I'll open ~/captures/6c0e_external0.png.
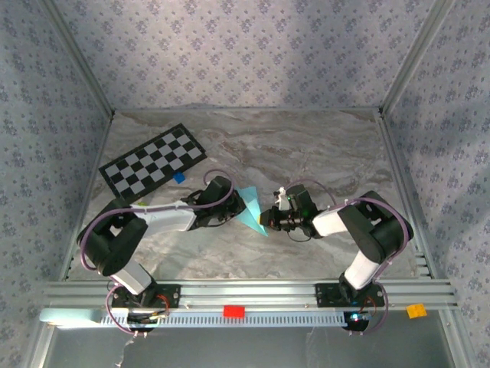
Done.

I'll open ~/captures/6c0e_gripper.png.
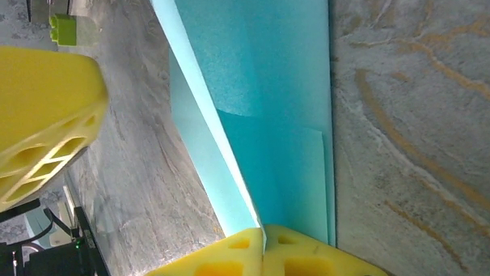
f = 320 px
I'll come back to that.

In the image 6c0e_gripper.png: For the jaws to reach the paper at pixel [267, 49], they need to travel 0.1 centimetres to the right, 5.3 centimetres up and 1.5 centimetres forward.
